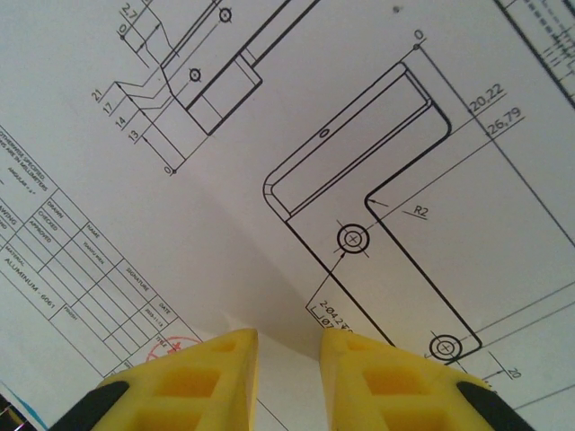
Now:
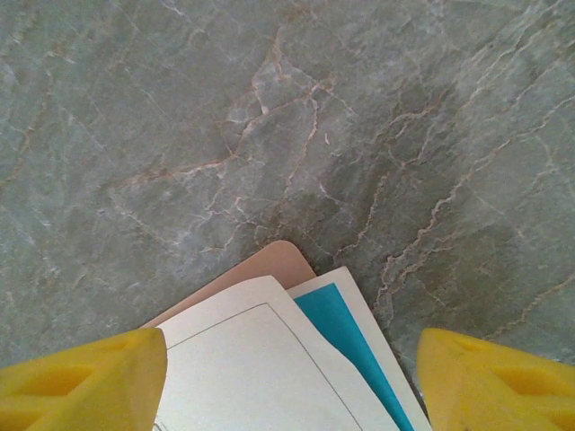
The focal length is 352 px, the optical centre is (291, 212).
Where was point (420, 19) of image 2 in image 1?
out of view
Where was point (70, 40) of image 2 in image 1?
out of view
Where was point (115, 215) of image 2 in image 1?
out of view
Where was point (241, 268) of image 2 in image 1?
out of view
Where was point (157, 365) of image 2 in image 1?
on the gripper
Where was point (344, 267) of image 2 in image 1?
out of view
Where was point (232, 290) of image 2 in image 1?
out of view
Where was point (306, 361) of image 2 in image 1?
out of view
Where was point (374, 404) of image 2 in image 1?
out of view
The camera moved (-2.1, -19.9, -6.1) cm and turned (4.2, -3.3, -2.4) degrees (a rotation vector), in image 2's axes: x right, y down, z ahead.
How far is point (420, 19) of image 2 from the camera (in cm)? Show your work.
In image 1: out of view, so can't triangulate
Depth by eye ≈ 8.7 cm
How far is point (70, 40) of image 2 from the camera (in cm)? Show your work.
In image 1: out of view, so can't triangulate
Depth by eye ≈ 11.6 cm
